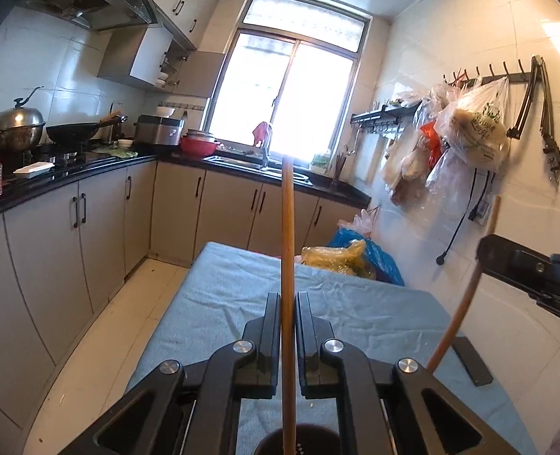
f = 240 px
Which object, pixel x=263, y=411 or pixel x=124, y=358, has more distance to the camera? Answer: Pixel x=124, y=358 is the farther one.
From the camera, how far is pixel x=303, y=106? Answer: 6 feet or so.
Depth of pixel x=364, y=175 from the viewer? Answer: About 5 feet from the camera.
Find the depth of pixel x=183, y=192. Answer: I'd estimate 5 feet.
